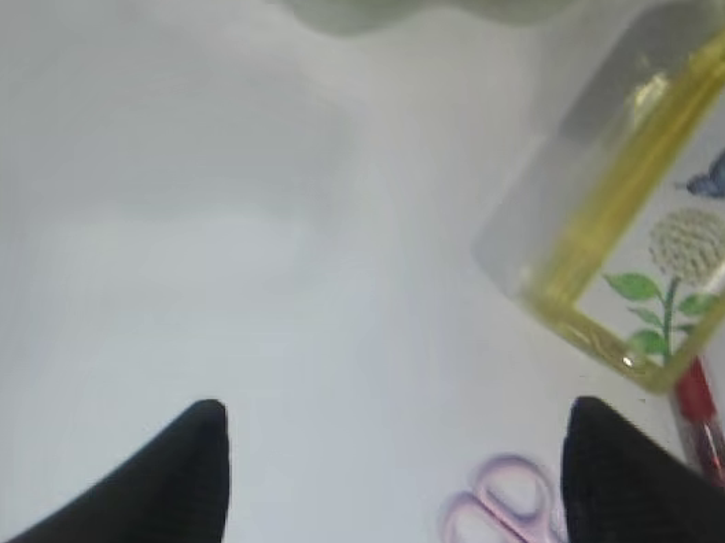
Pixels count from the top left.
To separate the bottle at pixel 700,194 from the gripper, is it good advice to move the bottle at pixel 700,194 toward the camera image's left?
no

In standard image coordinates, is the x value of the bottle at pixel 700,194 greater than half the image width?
yes

